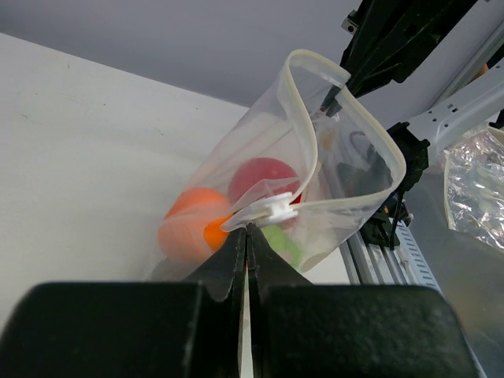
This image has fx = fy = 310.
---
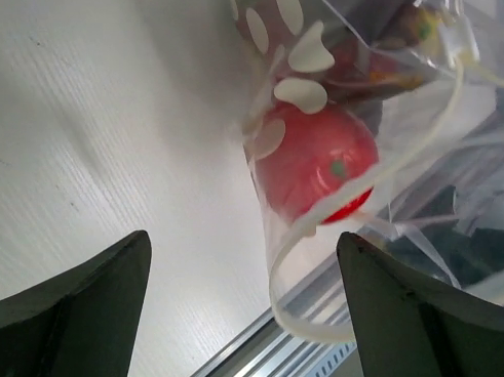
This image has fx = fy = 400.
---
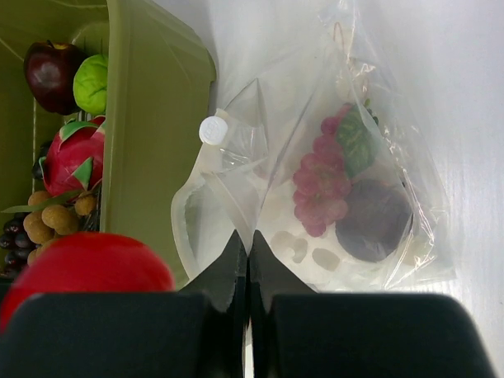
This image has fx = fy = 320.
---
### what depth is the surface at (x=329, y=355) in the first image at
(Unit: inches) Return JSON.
{"estimate_in": 1.3}

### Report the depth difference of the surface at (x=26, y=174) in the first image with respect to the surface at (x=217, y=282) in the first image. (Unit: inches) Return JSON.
{"estimate_in": 11.3}

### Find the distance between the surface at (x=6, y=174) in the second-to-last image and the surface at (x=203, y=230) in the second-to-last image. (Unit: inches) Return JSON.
{"estimate_in": 6.2}

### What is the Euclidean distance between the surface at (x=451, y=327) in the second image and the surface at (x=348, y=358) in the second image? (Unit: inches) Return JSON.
{"estimate_in": 20.7}

